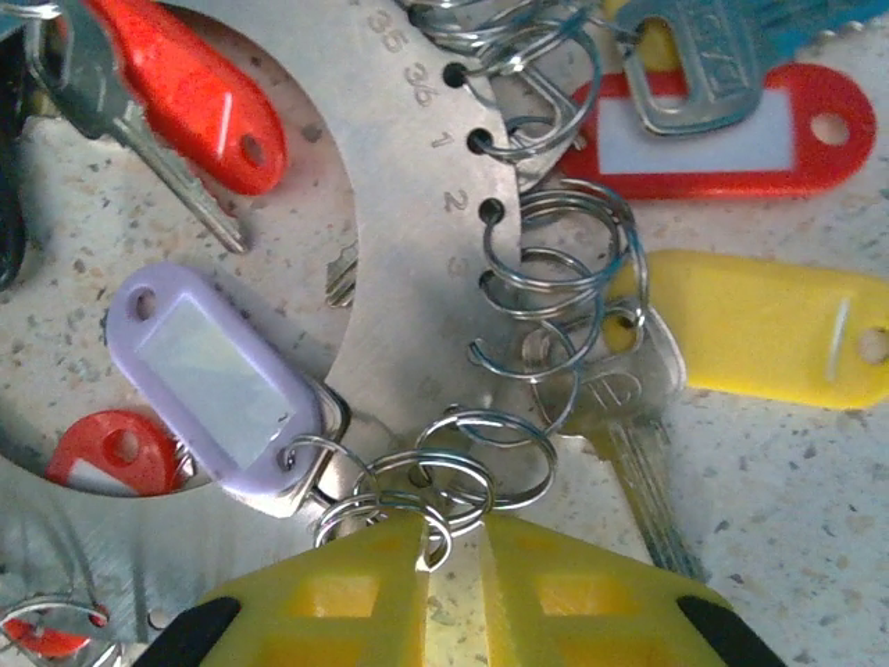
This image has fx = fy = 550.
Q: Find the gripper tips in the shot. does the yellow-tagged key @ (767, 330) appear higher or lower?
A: higher
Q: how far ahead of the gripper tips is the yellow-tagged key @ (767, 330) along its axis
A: ~0.011 m
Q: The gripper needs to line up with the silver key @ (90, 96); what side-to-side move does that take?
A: left 0.064 m
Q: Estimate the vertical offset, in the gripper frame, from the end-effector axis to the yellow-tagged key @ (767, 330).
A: up 0.035 m
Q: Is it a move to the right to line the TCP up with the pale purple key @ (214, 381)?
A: nope
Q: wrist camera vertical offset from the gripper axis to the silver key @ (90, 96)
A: up 0.069 m
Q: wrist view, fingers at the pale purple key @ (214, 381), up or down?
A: up
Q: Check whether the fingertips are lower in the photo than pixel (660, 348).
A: yep
